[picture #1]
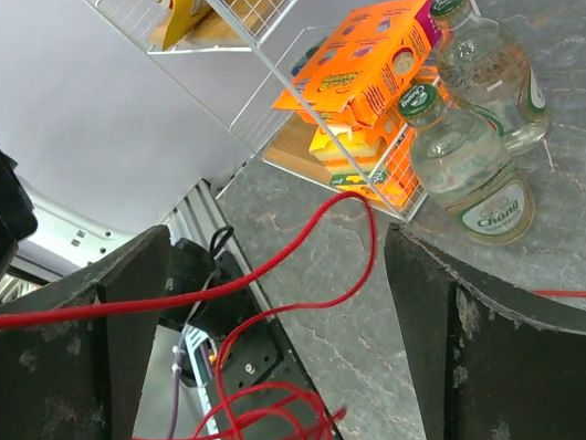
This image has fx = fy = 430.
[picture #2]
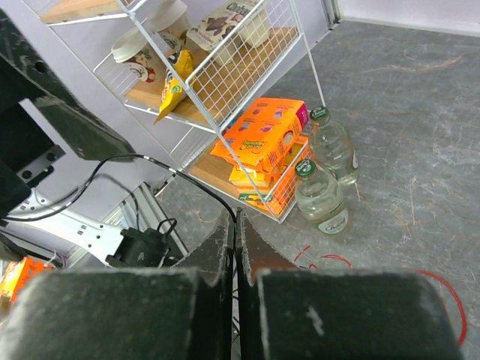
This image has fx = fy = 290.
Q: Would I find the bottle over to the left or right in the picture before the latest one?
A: right
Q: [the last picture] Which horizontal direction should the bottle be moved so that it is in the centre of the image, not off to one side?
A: left
